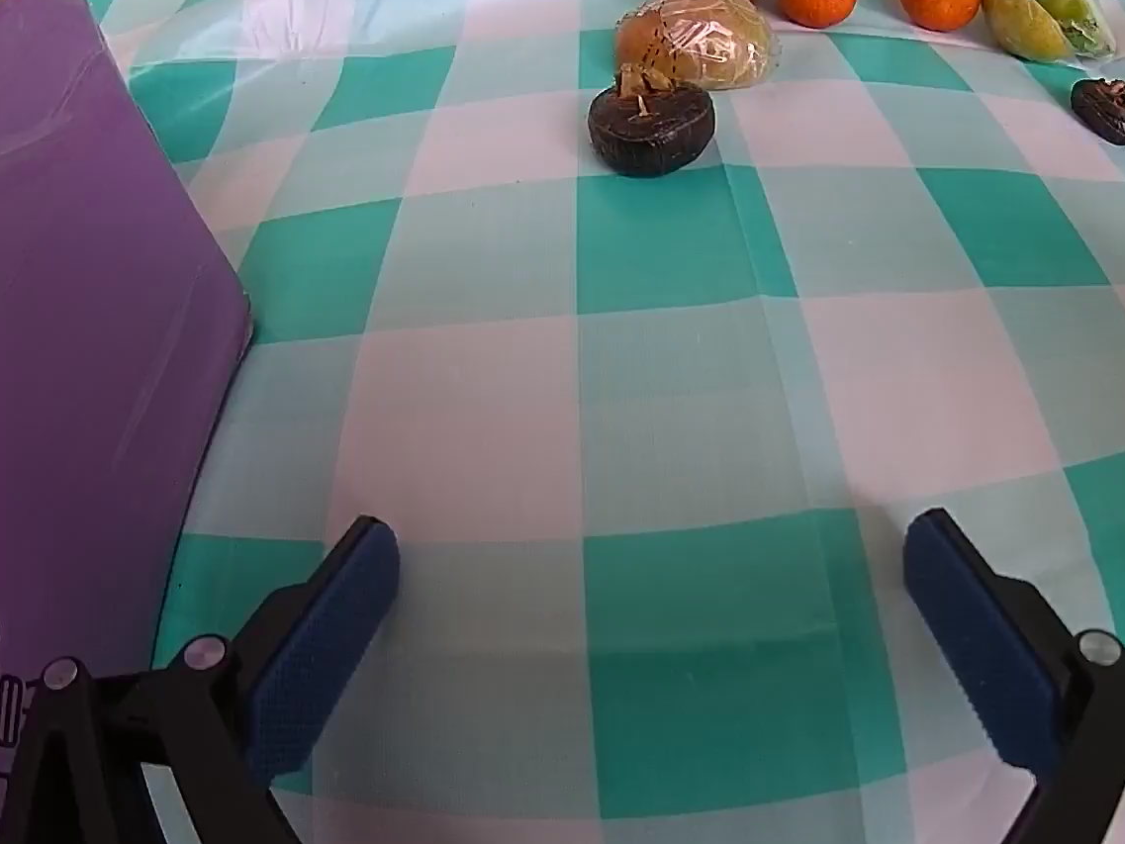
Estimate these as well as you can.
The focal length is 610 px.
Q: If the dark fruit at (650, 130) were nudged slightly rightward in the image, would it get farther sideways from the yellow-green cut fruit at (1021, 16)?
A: no
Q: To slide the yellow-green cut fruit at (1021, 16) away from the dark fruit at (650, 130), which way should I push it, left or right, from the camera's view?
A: right
